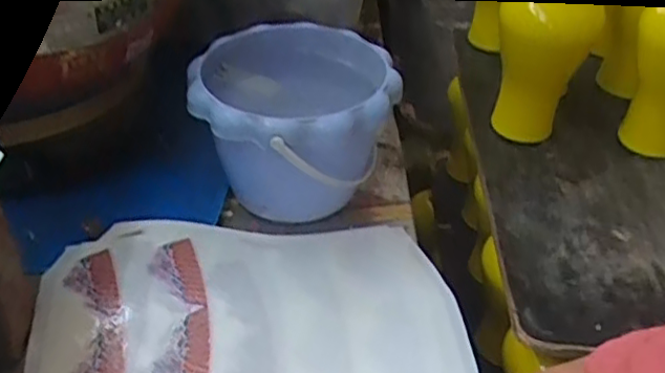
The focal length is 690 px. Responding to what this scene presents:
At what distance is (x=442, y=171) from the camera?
3.932 feet

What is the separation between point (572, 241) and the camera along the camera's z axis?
0.685 metres

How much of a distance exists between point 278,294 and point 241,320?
33 mm

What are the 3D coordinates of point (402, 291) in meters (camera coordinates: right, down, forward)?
(0.050, 0.076, 0.497)

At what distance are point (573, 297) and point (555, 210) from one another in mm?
146

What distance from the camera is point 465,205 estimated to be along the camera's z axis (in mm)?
1141

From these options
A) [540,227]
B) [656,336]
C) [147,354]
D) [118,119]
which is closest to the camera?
[656,336]

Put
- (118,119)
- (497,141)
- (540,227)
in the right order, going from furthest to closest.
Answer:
(497,141)
(540,227)
(118,119)

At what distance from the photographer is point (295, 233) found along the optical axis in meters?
0.549

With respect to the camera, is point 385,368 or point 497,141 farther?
point 497,141

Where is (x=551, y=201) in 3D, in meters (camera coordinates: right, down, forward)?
(0.232, 0.016, 0.728)

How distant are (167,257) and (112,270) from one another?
3.9 cm

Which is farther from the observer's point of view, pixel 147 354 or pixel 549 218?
pixel 549 218

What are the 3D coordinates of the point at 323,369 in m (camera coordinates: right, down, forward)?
(-0.006, 0.118, 0.444)

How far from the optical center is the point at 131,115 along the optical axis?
1.846 ft

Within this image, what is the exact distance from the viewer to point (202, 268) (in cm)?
48.9

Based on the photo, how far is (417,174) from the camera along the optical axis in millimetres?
1270

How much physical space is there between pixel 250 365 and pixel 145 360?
2.63 inches

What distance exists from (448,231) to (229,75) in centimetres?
61.5

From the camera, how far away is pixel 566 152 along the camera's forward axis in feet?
2.704

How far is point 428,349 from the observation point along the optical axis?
459 mm

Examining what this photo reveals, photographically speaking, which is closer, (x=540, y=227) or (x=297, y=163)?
(x=297, y=163)

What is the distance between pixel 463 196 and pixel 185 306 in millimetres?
759
